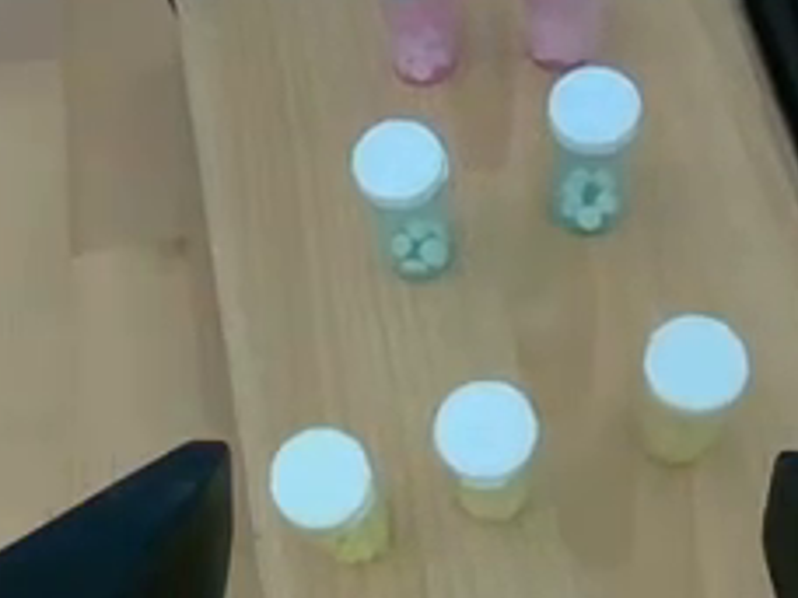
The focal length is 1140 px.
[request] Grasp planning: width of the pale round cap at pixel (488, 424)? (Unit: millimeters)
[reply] 26 millimeters
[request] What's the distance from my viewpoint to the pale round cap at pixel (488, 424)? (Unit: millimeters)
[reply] 295 millimeters
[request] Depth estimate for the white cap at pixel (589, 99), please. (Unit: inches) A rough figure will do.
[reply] 13 inches
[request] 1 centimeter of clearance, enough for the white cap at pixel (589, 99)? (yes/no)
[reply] no
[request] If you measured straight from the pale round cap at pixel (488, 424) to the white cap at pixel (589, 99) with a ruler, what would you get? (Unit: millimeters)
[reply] 103 millimeters
